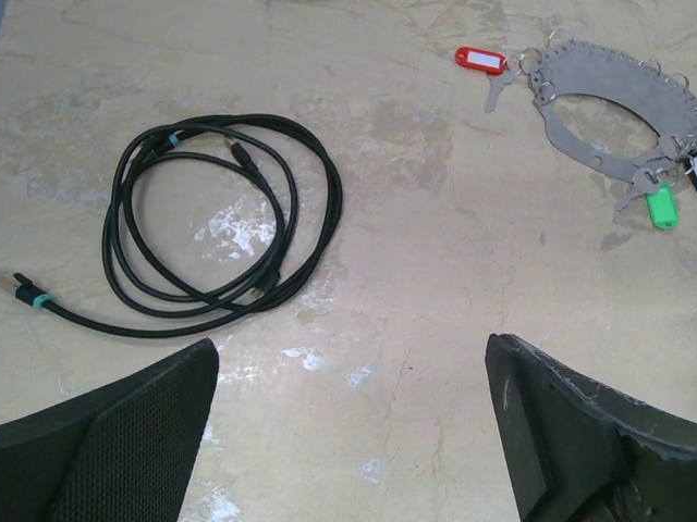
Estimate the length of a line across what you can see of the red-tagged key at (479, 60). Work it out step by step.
Physical size ≈ 4.8 cm
Edges: (456, 56), (507, 66)
Apparent size = sqrt((507 - 456)^2 + (66 - 56)^2) = 52 px
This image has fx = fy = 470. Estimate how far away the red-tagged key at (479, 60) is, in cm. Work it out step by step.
Depth = focal length * physical size / apparent size = 470 * 4.8 / 52 = 43.4 cm
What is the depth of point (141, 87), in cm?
39.9
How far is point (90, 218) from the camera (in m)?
0.37
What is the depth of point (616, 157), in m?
0.42
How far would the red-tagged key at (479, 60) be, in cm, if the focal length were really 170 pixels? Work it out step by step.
Depth = focal length * physical size / apparent size = 170 * 4.8 / 52 = 15.7 cm
